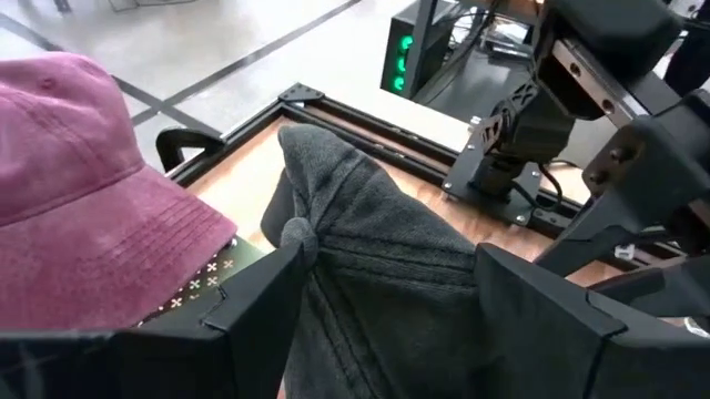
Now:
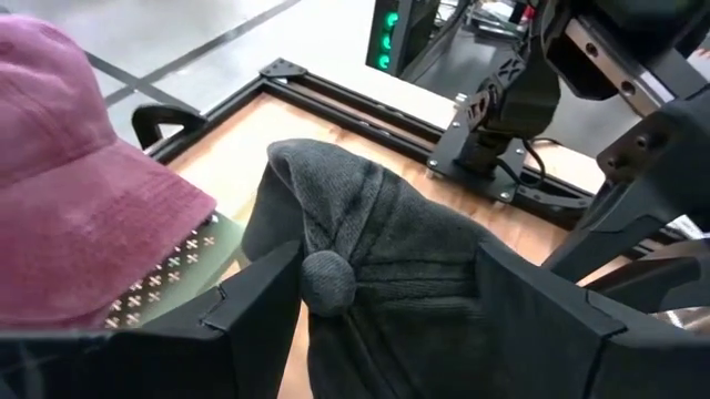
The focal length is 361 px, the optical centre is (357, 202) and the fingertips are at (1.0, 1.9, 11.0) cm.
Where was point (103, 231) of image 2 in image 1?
[131, 254]
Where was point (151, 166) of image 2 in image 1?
[175, 192]
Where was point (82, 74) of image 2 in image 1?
[116, 106]
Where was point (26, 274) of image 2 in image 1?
[59, 296]
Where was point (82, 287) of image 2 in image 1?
[111, 309]
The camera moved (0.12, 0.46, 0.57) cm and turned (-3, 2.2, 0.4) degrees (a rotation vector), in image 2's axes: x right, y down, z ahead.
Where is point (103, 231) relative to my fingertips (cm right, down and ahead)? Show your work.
In image 1: (131, 254)
Lens distortion: small
Corrected for the turn = (131, 254) rotated by (3, -2.2, -0.4) degrees = (113, 238)
Parallax in x = 113 - 103 = 10 px
Pixels from centre = 113 - 357 = -244 px
Depth = (focal length * move right - pixels from centre * move ahead) / parallax = (361 * 0.12 - (-244) * 0.57) / 10 = (43.32 - (-139.08)) / 10 = 182.4 / 10 = 18.2 cm
Right of the camera ~ -13.0 cm
Down from the camera ~ 1.5 cm
From the fingertips = (right, down, depth) - fingertips = (-13.0, 1.5, 18.2) - (1.0, 1.9, 11.0) = (-14.0, -0.4, 7.2) cm
Between the fingers? no
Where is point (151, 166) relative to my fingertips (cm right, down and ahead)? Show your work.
In image 1: (175, 192)
Lens distortion: small
Corrected for the turn = (175, 192) rotated by (3, -2.2, -0.4) degrees = (157, 174)
Parallax in y = 174 - 166 = 8 px, too small to triangulate
Depth ~ 22.6 cm
Right of the camera = (x - centre x) * depth / focal length = (151 - 357) * 22.6 / 361 = -12.9 cm
Down from the camera = (y - centre y) * depth / focal length = (166 - 202) * 22.6 / 361 = -2.3 cm
From the fingertips = (right, down, depth) - fingertips = (-12.9, -2.3, 22.6) - (1.0, 1.9, 11.0) = (-13.9, -4.2, 11.6) cm
Between the fingers? no
